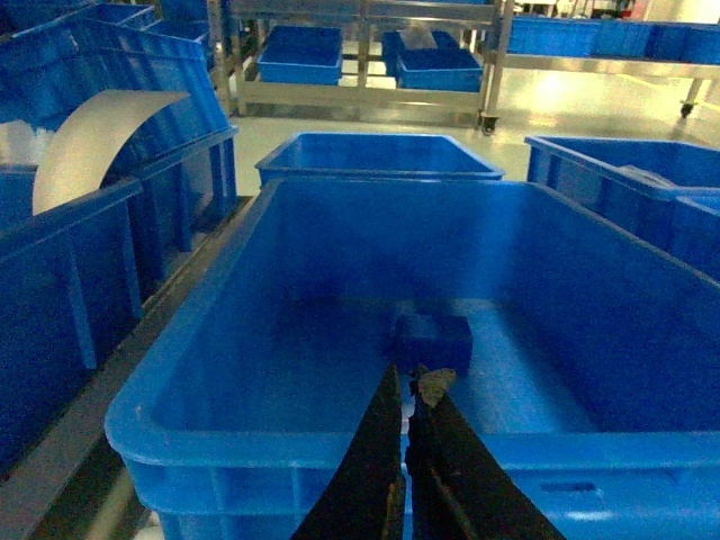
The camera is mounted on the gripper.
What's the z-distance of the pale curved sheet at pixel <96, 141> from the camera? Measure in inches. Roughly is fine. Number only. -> 18
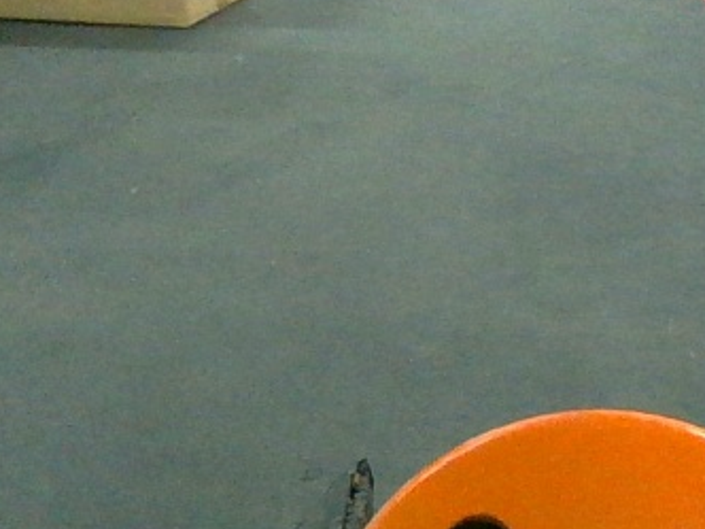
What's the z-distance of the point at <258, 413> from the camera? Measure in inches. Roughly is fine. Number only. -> 18
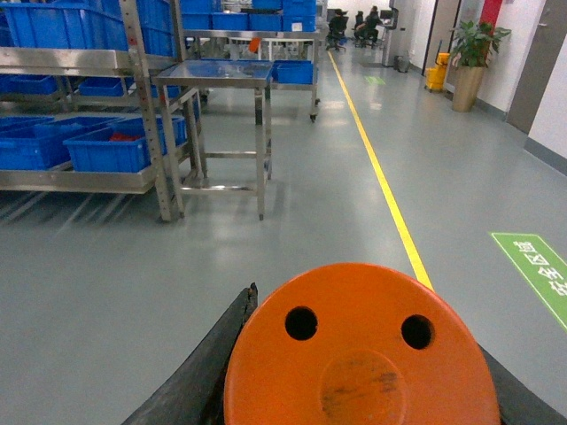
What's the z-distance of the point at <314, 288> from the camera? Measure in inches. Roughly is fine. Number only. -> 3
